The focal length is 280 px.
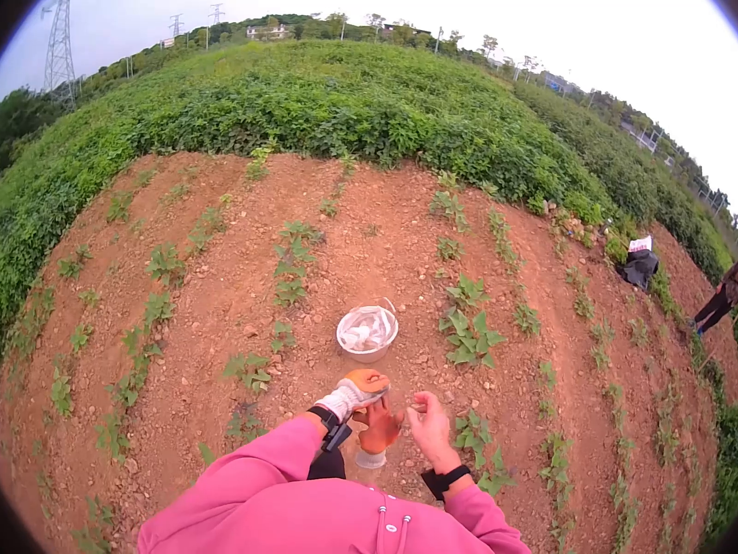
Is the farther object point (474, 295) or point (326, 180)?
point (326, 180)

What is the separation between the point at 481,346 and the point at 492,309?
533mm

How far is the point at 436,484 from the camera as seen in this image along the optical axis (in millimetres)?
391

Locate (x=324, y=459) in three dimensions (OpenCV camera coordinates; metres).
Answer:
(-0.127, 0.511, 0.669)

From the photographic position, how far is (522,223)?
270.3cm

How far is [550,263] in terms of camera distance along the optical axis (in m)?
2.156

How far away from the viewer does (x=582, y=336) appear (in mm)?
1724

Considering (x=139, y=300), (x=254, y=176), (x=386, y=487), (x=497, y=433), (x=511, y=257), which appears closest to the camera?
(x=386, y=487)

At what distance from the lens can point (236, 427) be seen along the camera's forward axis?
103.2 cm

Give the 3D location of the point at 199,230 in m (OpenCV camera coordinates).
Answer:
(-1.147, -0.307, 1.645)

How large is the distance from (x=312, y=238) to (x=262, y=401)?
3.498 feet

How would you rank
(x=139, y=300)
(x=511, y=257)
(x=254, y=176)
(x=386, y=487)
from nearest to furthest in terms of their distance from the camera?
(x=386, y=487), (x=139, y=300), (x=511, y=257), (x=254, y=176)

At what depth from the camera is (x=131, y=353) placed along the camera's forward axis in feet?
3.313

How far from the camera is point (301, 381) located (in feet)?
4.019

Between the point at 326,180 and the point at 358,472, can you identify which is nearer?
the point at 358,472

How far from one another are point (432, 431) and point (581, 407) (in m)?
1.629

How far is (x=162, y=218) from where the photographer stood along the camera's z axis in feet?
5.909

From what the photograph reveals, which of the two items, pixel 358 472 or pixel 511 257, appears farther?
pixel 511 257

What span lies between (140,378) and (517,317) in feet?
7.024

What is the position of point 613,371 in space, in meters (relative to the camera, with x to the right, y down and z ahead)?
(1.906, 0.749, 1.499)

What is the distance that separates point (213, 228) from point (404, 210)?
1.497 m

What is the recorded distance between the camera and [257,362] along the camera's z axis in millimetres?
1221

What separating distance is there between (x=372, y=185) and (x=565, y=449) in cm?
252.5
